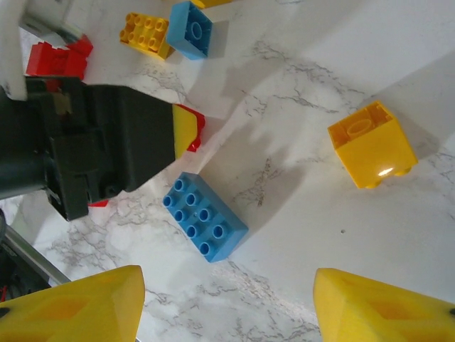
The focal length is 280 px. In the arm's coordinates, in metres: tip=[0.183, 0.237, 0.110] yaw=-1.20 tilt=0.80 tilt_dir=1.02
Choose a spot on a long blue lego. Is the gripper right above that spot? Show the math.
Long blue lego: at (210, 224)
Going straight down, the gripper lands at: (312, 255)
Gap right in the image ~ -0.064 m
Gap up in the image ~ 0.018 m
Image right, in the arm's axes = (cos(yaw), sin(yaw)) = (cos(-1.20), sin(-1.20)) = (0.362, -0.932)
Image up, in the arm's axes = (-sin(yaw), cos(yaw)) = (0.932, 0.362)
Move = gap right * image right + gap up * image up = -0.064 * (0.362, -0.932) + 0.018 * (0.932, 0.362) = (-0.006, 0.066) m
Goal = tip + move = (0.183, 0.237) + (-0.006, 0.066) = (0.177, 0.303) m
Distance to move = sqrt((-0.006)**2 + 0.066**2) = 0.066 m
Lined up (within 0.02 m)? 0.066 >= 0.02, so no
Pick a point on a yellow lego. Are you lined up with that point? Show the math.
Yellow lego: at (373, 149)
Going straight down, the gripper lands at: (312, 255)
Gap right in the image ~ 0.041 m
Gap up in the image ~ 0.056 m
Image right, in the arm's axes = (cos(yaw), sin(yaw)) = (cos(-1.20), sin(-1.20)) = (0.362, -0.932)
Image up, in the arm's axes = (-sin(yaw), cos(yaw)) = (0.932, 0.362)
Move = gap right * image right + gap up * image up = 0.041 * (0.362, -0.932) + 0.056 * (0.932, 0.362) = (0.067, -0.018) m
Goal = tip + move = (0.183, 0.237) + (0.067, -0.018) = (0.250, 0.219) m
Distance to move = sqrt(0.067**2 + (-0.018)**2) = 0.069 m
Lined up (within 0.02 m)? 0.069 >= 0.02, so no
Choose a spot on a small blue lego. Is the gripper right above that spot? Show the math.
Small blue lego: at (190, 28)
Going straight down, the gripper lands at: (312, 255)
Gap right in the image ~ -0.078 m
Gap up in the image ~ 0.171 m
Image right, in the arm's axes = (cos(yaw), sin(yaw)) = (cos(-1.20), sin(-1.20)) = (0.362, -0.932)
Image up, in the arm's axes = (-sin(yaw), cos(yaw)) = (0.932, 0.362)
Move = gap right * image right + gap up * image up = -0.078 * (0.362, -0.932) + 0.171 * (0.932, 0.362) = (0.131, 0.135) m
Goal = tip + move = (0.183, 0.237) + (0.131, 0.135) = (0.314, 0.372) m
Distance to move = sqrt(0.131**2 + 0.135**2) = 0.188 m
Lined up (within 0.02 m)? 0.188 >= 0.02, so no
